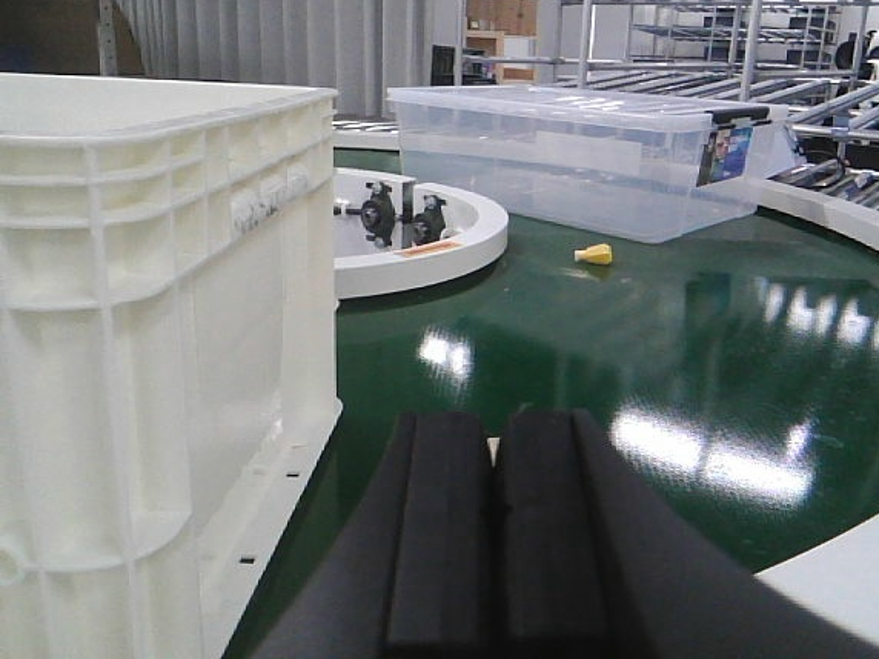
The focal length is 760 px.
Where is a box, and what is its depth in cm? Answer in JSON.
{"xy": [612, 163], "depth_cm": 110.3}
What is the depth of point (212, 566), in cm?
35.7
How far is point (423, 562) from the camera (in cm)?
8.3
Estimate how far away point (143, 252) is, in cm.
25.5
